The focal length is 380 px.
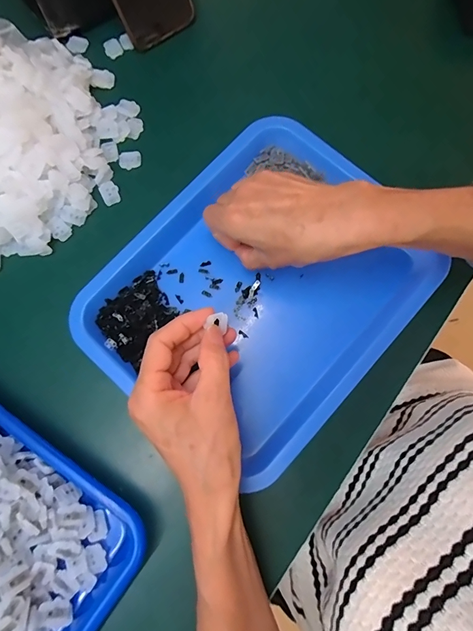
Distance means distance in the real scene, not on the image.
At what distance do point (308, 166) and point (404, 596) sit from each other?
0.335 meters

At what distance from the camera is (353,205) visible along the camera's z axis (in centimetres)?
25.7

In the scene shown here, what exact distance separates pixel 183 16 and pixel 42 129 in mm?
201

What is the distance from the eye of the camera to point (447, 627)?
0.182 meters

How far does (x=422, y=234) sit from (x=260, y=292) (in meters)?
0.144

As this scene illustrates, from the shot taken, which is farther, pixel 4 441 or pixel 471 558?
pixel 4 441

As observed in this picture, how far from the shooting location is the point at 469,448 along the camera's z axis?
0.765 feet

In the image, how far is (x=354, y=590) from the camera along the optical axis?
22.7 cm

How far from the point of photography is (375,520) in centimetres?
25.4

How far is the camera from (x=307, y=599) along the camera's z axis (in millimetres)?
355

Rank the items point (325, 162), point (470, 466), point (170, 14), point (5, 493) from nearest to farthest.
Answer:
point (470, 466), point (5, 493), point (325, 162), point (170, 14)

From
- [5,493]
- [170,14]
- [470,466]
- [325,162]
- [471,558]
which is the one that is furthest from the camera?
[170,14]

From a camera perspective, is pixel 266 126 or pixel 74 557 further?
pixel 266 126

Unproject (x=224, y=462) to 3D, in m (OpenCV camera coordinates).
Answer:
(-0.008, 0.092, 0.235)

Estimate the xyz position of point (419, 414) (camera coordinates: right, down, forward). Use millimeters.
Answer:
(161, 87, 331)

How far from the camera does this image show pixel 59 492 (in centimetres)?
29.9

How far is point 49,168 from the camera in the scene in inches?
13.37

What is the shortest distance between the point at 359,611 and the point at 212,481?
111 mm

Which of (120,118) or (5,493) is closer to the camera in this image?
(5,493)

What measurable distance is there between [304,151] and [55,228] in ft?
0.810

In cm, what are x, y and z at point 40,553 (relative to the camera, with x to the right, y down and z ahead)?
(-15.2, 18.5, 29.3)

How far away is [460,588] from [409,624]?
0.107ft

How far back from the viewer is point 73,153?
1.147 feet
